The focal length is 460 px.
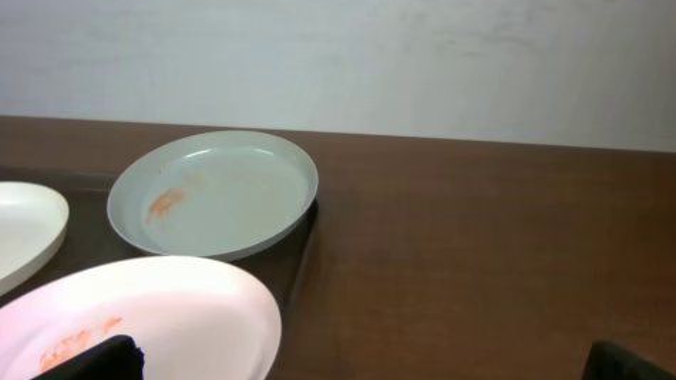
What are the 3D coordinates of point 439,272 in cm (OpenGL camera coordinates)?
(8.4, -6.8, -37.7)

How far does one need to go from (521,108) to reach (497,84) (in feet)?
0.151

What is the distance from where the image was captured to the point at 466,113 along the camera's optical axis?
592 millimetres

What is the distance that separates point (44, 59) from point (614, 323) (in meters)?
0.727

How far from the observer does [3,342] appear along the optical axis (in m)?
0.293

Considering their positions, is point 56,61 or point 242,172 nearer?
point 242,172

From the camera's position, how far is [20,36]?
2.056 feet

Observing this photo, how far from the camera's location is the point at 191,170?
495 millimetres

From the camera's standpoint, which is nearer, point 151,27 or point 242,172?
point 242,172

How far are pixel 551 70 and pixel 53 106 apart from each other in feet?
2.221

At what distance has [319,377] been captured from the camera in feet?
0.952

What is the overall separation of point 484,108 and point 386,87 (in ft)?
0.424

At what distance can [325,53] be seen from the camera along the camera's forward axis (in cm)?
58.1

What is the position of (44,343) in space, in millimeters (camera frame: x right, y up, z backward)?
(-188, -99, -303)

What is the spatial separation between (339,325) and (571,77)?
1.412 ft

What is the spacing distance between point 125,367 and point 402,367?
23.4cm

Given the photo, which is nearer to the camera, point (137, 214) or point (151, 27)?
point (137, 214)

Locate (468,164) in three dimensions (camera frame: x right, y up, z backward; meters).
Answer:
(0.158, 0.031, -0.548)

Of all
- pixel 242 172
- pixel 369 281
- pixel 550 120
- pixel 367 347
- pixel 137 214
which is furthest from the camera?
pixel 550 120

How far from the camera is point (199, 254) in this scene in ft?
1.293

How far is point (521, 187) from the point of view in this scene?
1.639 ft

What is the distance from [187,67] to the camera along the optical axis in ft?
2.021

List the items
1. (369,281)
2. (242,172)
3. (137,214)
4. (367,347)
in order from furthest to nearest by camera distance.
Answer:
(242,172) > (137,214) > (369,281) > (367,347)
